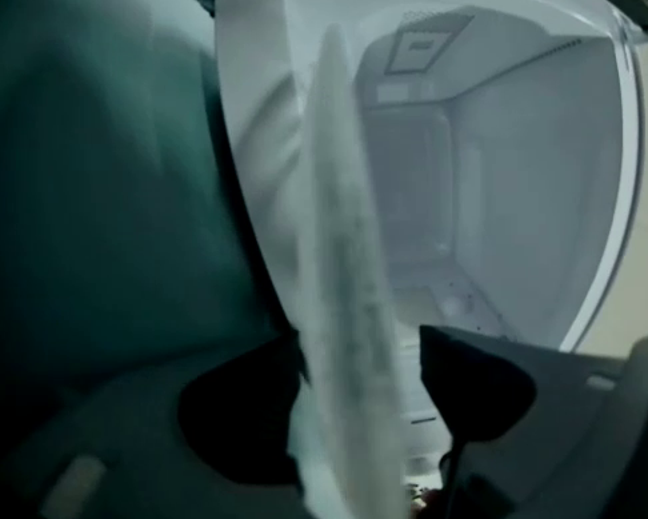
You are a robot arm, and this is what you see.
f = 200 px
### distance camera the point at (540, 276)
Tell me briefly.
From the viewpoint of this photo, the point at (540, 276) is 12.7 cm away.

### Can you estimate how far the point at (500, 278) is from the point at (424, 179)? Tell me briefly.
The Euclidean distance from the point at (424, 179) to the point at (500, 278) measures 19.6 cm.

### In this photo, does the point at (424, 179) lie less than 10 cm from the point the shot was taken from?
no

